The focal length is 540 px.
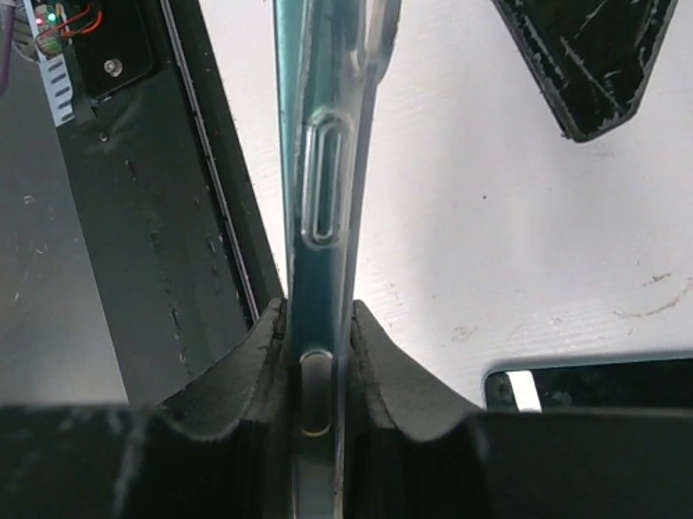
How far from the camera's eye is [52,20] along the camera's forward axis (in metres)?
0.428

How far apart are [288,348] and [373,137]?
0.283 meters

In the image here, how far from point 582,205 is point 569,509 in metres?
0.325

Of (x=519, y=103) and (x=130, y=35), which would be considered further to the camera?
(x=130, y=35)

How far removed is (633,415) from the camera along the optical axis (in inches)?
1.39

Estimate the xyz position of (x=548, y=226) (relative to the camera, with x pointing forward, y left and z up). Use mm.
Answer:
(333, -123, 20)

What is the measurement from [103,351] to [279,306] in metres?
0.369

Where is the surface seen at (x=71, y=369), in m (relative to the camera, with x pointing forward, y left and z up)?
(0.457, 0.237, -0.095)

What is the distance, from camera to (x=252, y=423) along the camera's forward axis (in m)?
0.068

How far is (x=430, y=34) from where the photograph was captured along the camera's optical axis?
34.6 cm

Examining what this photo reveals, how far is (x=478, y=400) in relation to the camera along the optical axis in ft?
1.156

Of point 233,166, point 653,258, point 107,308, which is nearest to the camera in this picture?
point 653,258

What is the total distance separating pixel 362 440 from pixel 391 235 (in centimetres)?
28.7

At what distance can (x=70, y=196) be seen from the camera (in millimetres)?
447

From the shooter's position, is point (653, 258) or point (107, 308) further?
point (107, 308)

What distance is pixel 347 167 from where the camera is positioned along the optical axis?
7.7 cm

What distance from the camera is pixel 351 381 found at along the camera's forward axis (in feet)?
0.326

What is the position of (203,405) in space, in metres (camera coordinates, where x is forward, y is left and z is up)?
(0.077, 0.020, -0.021)

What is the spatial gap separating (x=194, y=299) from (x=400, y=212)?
0.173m

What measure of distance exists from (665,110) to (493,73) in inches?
3.89

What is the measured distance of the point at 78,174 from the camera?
44.2 cm

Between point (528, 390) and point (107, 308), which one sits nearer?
point (528, 390)

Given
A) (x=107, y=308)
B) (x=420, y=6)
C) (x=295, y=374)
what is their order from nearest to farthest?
(x=295, y=374) < (x=420, y=6) < (x=107, y=308)
